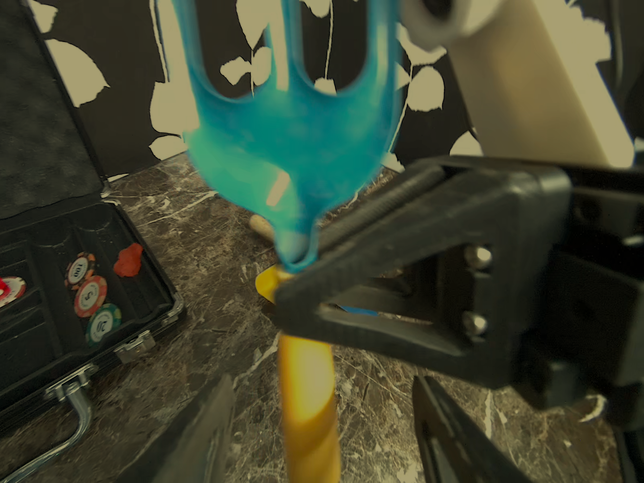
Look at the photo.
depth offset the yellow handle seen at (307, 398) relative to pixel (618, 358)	3.0cm
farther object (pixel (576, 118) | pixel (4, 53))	pixel (4, 53)
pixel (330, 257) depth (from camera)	9.0cm
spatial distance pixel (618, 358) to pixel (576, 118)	6.1cm
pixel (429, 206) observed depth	8.3cm
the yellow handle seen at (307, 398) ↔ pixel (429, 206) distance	7.5cm
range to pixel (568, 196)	7.5cm
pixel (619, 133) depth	7.4cm
